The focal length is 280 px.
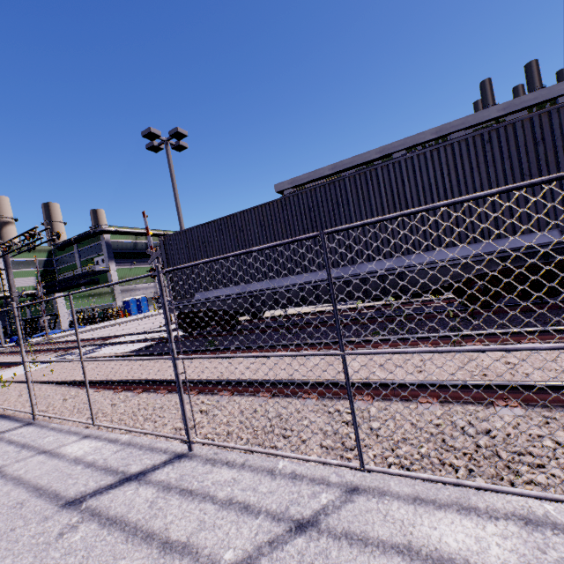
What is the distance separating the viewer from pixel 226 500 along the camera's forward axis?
8.28 feet

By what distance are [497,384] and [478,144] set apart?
563 centimetres

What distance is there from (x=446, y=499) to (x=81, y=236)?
55154 millimetres

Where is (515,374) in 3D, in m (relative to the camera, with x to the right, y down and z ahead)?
(2.94, 1.17, 3.54)

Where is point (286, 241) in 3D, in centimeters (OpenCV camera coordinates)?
(4, -37, 253)

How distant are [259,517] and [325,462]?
0.70m

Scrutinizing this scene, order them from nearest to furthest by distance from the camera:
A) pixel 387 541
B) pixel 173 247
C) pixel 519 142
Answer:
pixel 387 541
pixel 519 142
pixel 173 247

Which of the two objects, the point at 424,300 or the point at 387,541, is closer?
the point at 387,541

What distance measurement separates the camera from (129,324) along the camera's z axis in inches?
1123

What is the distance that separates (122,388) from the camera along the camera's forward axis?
5.79 m

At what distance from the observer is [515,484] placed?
2098 millimetres

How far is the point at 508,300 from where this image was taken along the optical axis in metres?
7.68

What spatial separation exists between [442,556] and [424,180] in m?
6.92

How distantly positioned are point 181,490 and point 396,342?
4.21 m

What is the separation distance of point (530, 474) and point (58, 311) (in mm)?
47999

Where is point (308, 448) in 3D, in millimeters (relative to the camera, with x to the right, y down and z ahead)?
(256, 1580, 2682)

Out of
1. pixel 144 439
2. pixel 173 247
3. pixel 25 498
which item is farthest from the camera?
pixel 173 247

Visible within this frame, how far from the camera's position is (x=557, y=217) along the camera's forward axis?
226 inches

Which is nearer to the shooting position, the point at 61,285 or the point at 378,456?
the point at 378,456

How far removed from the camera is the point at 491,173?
613cm

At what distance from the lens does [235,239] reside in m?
9.41

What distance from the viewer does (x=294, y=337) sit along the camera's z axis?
8125 millimetres
